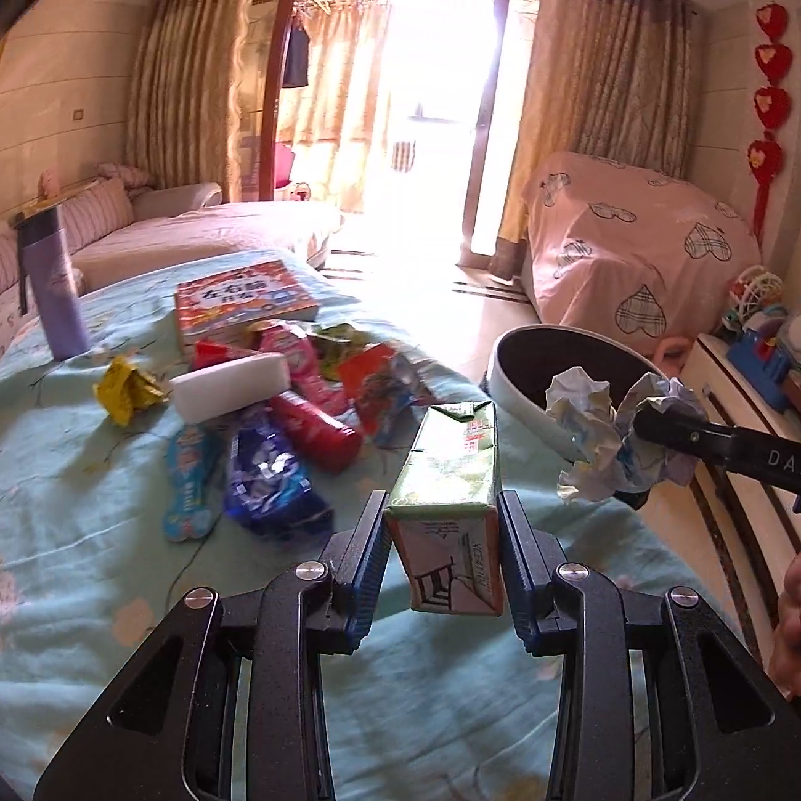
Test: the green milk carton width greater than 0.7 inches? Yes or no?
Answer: Yes
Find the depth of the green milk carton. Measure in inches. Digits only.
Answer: 3.9
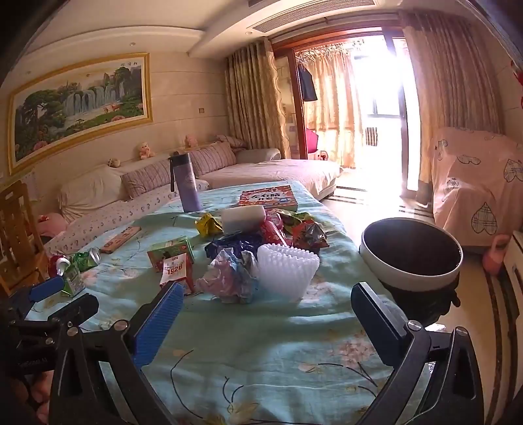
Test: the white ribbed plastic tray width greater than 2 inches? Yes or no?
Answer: Yes
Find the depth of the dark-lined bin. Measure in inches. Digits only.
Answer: 13.9
